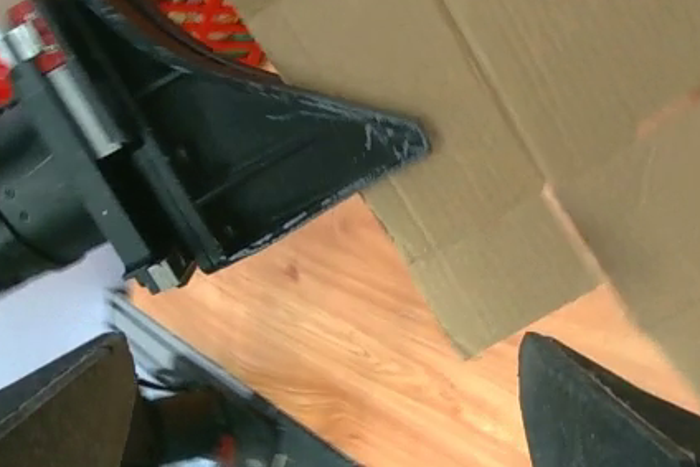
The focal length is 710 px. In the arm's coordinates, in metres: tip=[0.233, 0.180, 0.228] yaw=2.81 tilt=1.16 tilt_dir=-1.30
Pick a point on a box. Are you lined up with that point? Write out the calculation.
Box: at (659, 38)
Spot straight below the gripper: (687, 308)
Error right in the image ~ 0.003 m
Error up in the image ~ 0.089 m
Image right, in the arm's axes = (cos(yaw), sin(yaw)) = (cos(2.81), sin(2.81)) = (-0.946, 0.326)
Image up, in the arm's axes = (-sin(yaw), cos(yaw)) = (-0.326, -0.946)
Move = error right * image right + error up * image up = 0.003 * (-0.946, 0.326) + 0.089 * (-0.326, -0.946) = (-0.032, -0.083) m
New position = tip + move = (0.233, 0.180) + (-0.032, -0.083) = (0.201, 0.097) m
Distance to move = sqrt((-0.032)**2 + (-0.083)**2) = 0.089 m
Lined up (within 0.02 m)? 0.089 >= 0.02, so no
